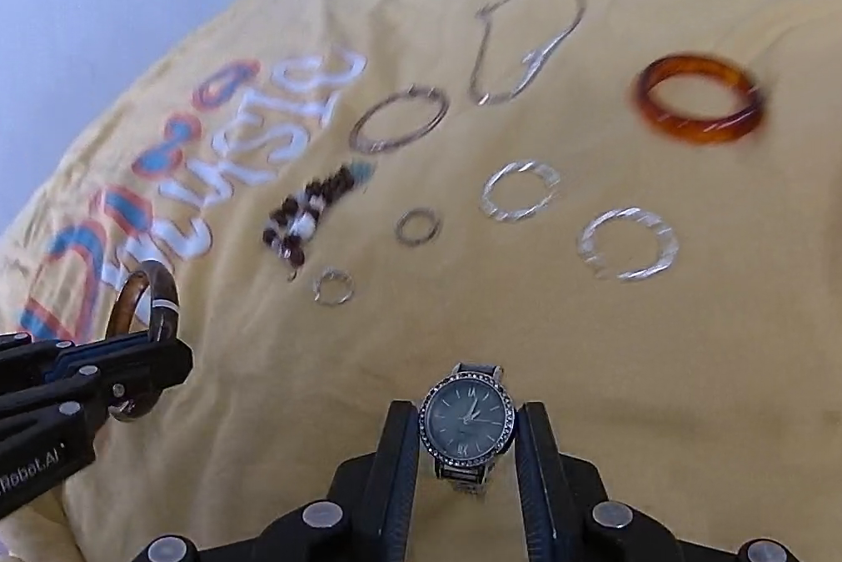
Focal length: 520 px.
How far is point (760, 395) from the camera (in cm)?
15.7
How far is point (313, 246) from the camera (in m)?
0.269
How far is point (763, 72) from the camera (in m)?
0.254
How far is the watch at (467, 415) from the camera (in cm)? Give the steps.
Actual span ≈ 2.9 cm
Opposite edges: (467, 366), (467, 489)
Span in pixels = 489 − 366 = 123 px
Depth = focal length × actual span ÷ span in pixels = 520 × 2.9 ÷ 123 = 12.3 cm
